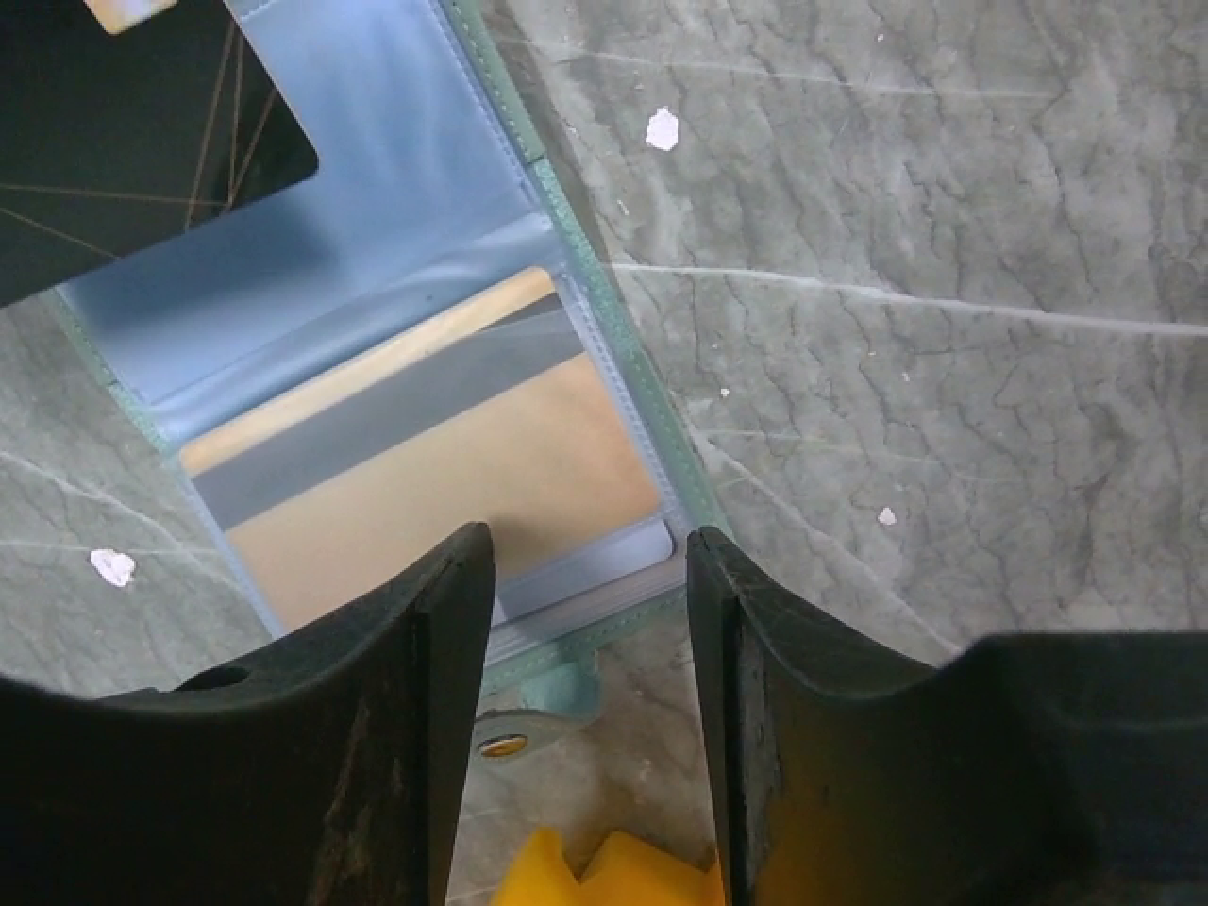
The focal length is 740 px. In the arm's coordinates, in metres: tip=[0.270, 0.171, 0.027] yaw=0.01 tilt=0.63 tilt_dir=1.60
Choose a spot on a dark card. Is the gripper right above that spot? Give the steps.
Dark card: pixel (133, 133)
Where the gripper would land: (602, 529)
Gap right in the picture ≈ -0.060 m
Gap up in the picture ≈ 0.070 m
Picture right, in the arm's axes = (cos(yaw), sin(yaw)) = (cos(0.01), sin(0.01)) = (1.000, 0.010)
Picture up, in the arm's axes = (-sin(yaw), cos(yaw)) = (-0.010, 1.000)
Move = gap right × picture right + gap up × picture up = -0.060 × (1.000, 0.010) + 0.070 × (-0.010, 1.000) = (-0.061, 0.069) m
Target = tip + move = (0.270, 0.171) + (-0.061, 0.069) = (0.209, 0.240) m
Distance to move = √((-0.061)² + 0.069²) = 0.092 m
Lined up (within 0.02 m)? 0.092 ≥ 0.02, so no
